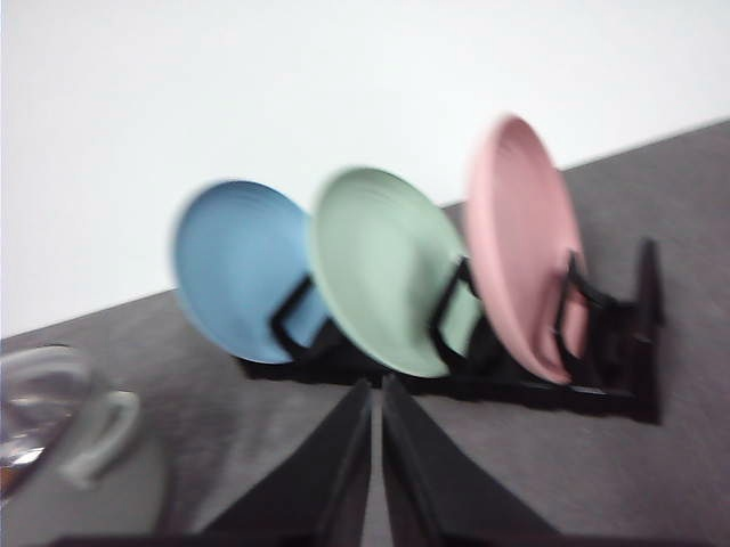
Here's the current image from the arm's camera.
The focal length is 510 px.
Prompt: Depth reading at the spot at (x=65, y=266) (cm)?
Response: About 85 cm

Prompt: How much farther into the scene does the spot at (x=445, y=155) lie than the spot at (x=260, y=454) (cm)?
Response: About 28 cm

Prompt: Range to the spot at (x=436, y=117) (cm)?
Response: About 72 cm

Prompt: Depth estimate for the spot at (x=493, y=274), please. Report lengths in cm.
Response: About 31 cm

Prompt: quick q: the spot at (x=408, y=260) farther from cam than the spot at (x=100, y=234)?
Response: Nope

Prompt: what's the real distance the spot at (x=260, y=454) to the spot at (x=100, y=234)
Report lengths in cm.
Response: About 54 cm

